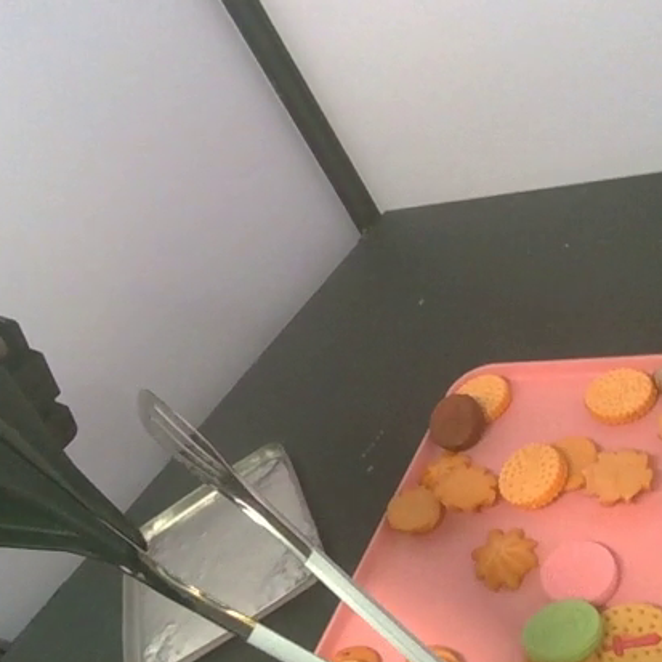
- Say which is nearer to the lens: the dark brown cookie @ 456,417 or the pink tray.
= pink tray
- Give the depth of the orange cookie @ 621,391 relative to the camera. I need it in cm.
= 47.9
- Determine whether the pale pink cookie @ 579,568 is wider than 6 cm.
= no
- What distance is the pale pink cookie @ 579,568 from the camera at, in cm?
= 40.6
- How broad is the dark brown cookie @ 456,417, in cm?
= 4.3
